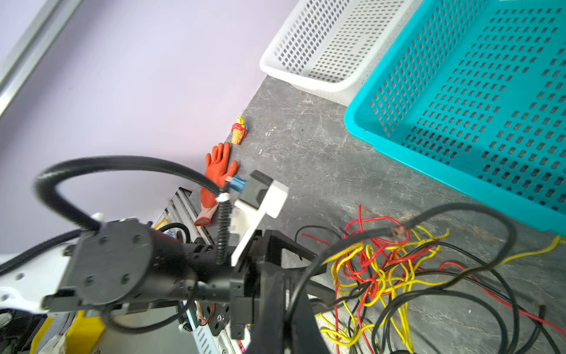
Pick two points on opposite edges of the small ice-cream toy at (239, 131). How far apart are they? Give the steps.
Physical size: about 7.0 cm
Opposite edges: (239, 116), (239, 143)
Size in pixels = 143 - 116 = 27 px
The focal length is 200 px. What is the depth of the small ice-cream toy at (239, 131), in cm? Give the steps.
Depth = focal length * physical size / size in pixels = 200 * 7.0 / 27 = 51.9 cm
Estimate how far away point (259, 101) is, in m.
0.582
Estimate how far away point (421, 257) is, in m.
0.252
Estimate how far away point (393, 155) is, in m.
0.214
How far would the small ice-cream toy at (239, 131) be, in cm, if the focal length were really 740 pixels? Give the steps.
Depth = focal length * physical size / size in pixels = 740 * 7.0 / 27 = 191.9 cm
